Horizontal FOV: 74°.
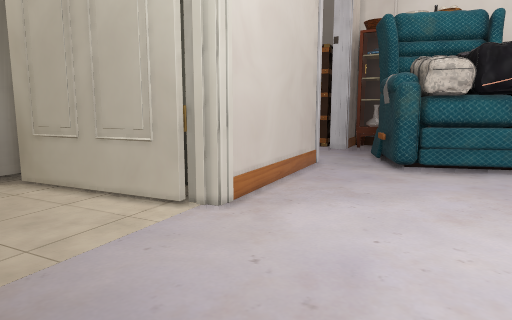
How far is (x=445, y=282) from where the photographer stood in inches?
25.10

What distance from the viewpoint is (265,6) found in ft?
4.577

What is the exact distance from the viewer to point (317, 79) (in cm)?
209.9

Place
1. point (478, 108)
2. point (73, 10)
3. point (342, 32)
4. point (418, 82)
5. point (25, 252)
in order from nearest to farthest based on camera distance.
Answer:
point (25, 252)
point (73, 10)
point (478, 108)
point (418, 82)
point (342, 32)

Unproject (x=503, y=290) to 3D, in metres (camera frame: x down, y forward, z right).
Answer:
(0.234, 0.609, 0.443)

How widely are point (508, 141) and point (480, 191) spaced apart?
59.3 centimetres

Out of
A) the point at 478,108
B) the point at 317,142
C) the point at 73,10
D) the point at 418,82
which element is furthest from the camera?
the point at 317,142

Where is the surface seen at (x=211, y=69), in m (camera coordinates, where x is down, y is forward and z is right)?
(-0.293, 1.103, -0.144)

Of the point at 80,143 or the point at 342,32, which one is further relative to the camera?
the point at 342,32

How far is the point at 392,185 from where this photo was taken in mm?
1493

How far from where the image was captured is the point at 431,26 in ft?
7.660

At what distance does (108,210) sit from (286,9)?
3.868 feet

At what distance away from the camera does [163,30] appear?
1111 mm

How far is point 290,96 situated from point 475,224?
3.305ft

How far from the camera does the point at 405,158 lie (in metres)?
1.894

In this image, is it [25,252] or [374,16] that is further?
[374,16]

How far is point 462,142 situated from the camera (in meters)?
1.804

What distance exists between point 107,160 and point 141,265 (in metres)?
0.699

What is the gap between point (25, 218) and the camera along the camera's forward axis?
1.017 metres

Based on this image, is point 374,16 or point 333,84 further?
point 374,16

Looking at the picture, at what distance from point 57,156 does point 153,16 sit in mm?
719

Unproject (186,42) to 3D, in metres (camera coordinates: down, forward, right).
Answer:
(-0.391, 1.133, -0.231)
